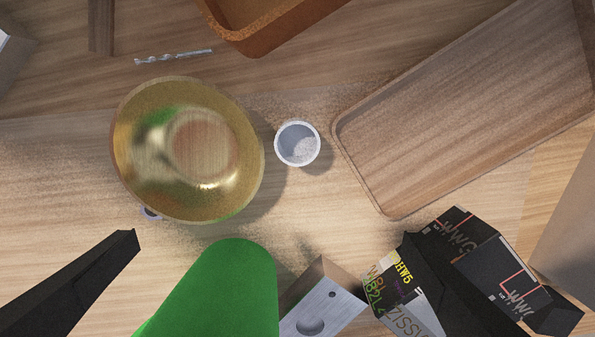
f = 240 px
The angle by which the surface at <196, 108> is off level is 32°.
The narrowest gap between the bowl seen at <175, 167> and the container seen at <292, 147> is 7 millimetres.
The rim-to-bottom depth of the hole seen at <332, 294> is 4 millimetres.
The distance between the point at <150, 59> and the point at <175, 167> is 83 millimetres.
